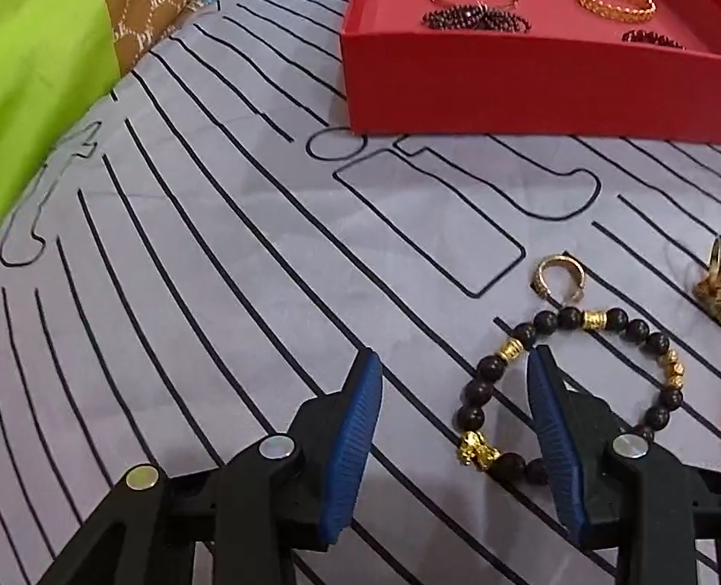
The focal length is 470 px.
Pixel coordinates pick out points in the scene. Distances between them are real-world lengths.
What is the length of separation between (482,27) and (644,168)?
13.2cm

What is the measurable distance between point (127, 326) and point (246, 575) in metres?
0.120

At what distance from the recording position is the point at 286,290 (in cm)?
15.5

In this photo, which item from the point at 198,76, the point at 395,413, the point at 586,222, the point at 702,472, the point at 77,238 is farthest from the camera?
the point at 198,76

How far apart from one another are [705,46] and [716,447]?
0.915 feet

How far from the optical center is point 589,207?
160 millimetres

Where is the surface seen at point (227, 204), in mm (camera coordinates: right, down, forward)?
(-53, -33, 178)

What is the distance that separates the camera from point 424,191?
6.76 inches

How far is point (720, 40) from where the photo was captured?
206mm

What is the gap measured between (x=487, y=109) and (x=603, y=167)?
0.181ft

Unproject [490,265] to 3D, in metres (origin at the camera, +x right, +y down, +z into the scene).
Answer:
(0.044, -0.009, 0.152)

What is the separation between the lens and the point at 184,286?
16.0cm

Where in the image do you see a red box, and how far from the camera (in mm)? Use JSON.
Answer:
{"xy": [572, 109], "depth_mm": 167}

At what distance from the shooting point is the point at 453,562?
10.7 cm

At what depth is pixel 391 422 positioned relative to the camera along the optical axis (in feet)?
0.426

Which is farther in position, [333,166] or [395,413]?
[333,166]

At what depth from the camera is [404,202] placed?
170 millimetres

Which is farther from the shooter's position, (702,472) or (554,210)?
(554,210)
